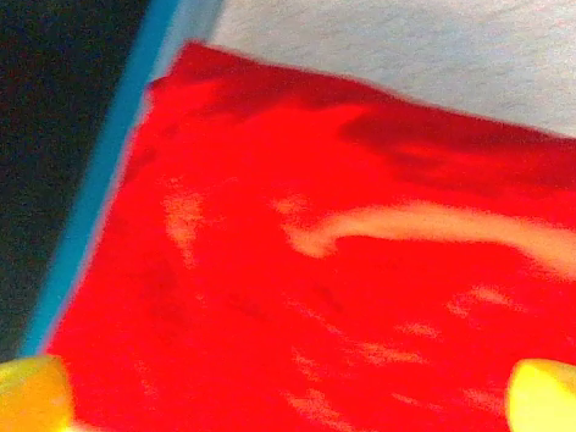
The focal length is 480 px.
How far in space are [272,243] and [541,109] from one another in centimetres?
20.9

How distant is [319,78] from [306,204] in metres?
0.063

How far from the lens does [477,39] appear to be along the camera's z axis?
32.5 cm

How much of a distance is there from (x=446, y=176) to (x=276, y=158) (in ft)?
0.246

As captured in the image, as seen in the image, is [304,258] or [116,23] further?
[116,23]

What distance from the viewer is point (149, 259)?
24.2 cm

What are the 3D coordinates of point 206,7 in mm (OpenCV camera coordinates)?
(-65, -166, 374)

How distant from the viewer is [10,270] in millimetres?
339

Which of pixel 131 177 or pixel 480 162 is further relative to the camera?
pixel 131 177

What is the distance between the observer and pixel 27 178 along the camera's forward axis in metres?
0.327

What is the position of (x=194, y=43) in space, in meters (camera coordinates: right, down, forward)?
(-0.052, -0.095, 0.260)

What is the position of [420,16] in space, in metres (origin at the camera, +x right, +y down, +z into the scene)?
(0.094, -0.142, 0.336)

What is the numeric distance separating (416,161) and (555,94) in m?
0.171

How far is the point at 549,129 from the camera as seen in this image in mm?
307

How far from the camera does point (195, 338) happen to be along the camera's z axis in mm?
232

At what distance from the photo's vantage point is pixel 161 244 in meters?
0.241

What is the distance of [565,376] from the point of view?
81 mm

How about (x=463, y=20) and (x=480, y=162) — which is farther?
(x=463, y=20)

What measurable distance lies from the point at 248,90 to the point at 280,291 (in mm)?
98

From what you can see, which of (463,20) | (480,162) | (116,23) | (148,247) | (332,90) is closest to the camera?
(480,162)

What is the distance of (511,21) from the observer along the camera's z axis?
1.057 feet

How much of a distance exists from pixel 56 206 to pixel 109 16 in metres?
0.150

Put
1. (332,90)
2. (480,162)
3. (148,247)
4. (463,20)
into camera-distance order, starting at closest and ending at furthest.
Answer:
(480,162) → (332,90) → (148,247) → (463,20)
